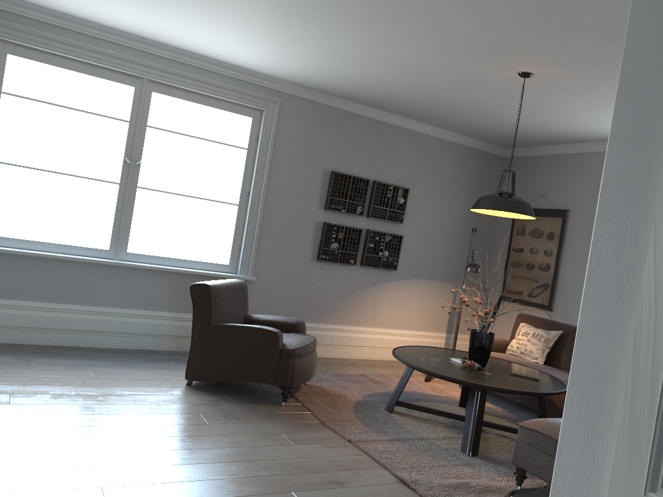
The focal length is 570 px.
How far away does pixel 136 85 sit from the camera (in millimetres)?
5105

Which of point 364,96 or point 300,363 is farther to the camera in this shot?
point 364,96

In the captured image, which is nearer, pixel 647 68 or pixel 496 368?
pixel 647 68

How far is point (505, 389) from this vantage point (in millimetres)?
3724

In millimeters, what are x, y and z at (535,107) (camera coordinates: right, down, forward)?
(1841, -1239, 5191)

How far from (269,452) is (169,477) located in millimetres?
682

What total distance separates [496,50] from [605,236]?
2.95m

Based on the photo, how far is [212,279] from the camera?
5.55 m

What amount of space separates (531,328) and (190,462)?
12.5 ft

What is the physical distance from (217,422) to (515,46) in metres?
3.15

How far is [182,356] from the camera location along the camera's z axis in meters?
5.22

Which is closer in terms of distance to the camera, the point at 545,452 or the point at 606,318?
the point at 606,318

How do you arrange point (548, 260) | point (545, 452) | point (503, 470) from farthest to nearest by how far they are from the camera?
point (548, 260) → point (503, 470) → point (545, 452)

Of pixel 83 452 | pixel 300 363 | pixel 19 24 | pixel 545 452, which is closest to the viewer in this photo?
pixel 83 452

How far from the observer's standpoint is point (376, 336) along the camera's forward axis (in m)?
6.51

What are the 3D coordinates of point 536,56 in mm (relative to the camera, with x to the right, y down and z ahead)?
(1413, -1298, 3958)

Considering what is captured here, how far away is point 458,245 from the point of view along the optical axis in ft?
23.0

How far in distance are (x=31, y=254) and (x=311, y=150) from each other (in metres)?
2.78

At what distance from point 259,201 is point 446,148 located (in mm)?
2454

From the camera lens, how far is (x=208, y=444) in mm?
3272

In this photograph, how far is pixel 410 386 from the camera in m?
5.35

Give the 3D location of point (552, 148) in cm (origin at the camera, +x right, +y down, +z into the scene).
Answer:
(254, -111, 660)

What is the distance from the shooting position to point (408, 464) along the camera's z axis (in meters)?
3.44
